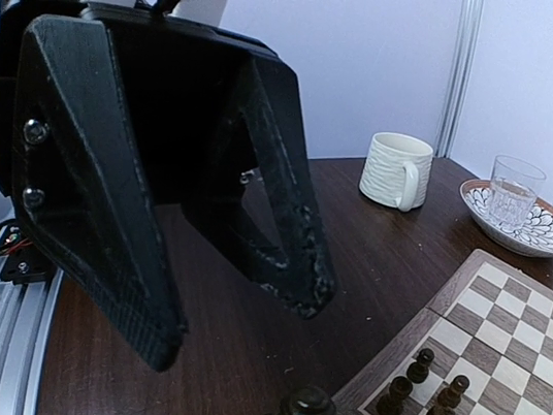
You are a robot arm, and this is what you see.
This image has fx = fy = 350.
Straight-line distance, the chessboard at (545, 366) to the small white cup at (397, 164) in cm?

30.9 cm.

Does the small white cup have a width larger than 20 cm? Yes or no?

No.

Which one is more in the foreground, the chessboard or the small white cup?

The chessboard.

